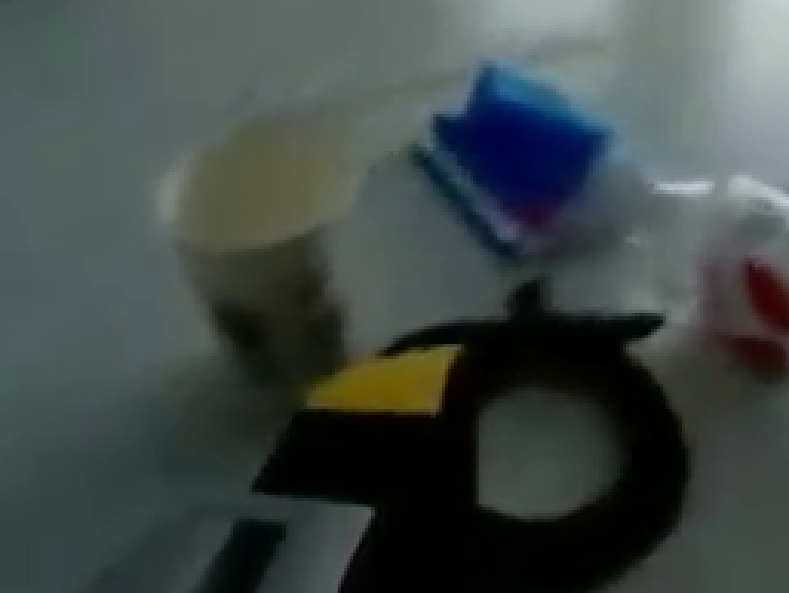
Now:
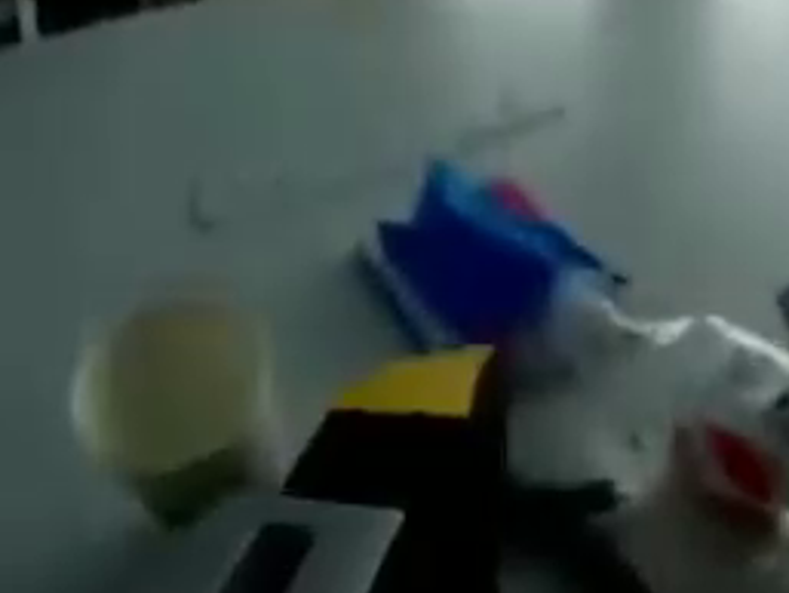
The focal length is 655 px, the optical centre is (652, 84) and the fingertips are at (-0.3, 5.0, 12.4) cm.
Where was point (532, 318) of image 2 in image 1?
[578, 183]
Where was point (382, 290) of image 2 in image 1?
[434, 173]
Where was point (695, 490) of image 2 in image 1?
[723, 328]
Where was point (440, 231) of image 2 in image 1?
[491, 122]
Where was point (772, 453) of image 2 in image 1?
out of view
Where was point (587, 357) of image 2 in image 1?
[625, 223]
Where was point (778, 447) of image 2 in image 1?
out of view
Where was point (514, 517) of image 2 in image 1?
[552, 353]
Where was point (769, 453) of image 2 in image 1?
out of view
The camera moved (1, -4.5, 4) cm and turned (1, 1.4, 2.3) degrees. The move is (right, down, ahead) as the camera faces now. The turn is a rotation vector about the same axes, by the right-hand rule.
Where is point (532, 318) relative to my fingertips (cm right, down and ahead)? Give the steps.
In image 1: (578, 183)
Lens distortion: too large to triangulate
Depth by eye: about 25.9 cm
Right of the camera: about -5.0 cm
Down from the camera: about 9.8 cm
From the fingertips = (right, down, depth) - fingertips = (-5.0, 9.8, 25.9) - (-0.3, 5.0, 12.4) = (-4.7, 4.8, 13.5) cm
Between the fingers? no
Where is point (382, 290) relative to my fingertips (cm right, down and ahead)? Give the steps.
In image 1: (434, 173)
Lens distortion: too large to triangulate
Depth by eye: about 30.1 cm
Right of the camera: about -13.7 cm
Down from the camera: about 10.5 cm
From the fingertips = (right, down, depth) - fingertips = (-13.7, 10.5, 30.1) - (-0.3, 5.0, 12.4) = (-13.4, 5.5, 17.7) cm
Between the fingers? no
